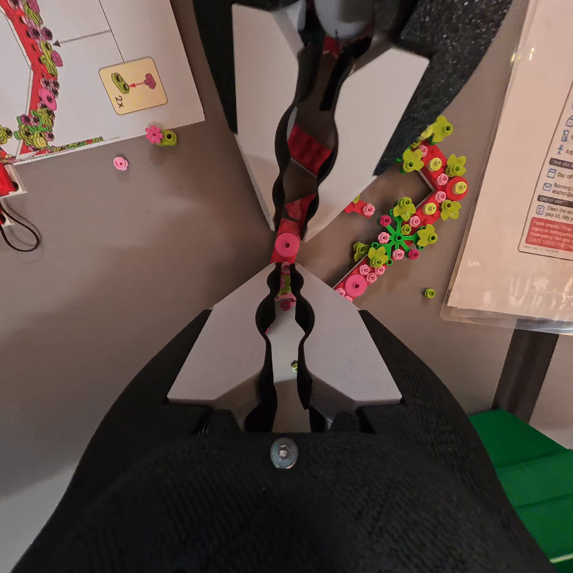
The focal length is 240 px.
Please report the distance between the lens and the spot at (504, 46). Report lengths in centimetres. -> Roughly 16.1 cm.
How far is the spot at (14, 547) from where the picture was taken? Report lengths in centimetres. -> Roughly 21.5 cm.
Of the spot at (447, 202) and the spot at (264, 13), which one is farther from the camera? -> The spot at (447, 202).
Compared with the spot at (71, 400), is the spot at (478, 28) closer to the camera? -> Yes.
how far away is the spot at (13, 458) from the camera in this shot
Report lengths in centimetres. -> Roughly 19.6 cm.
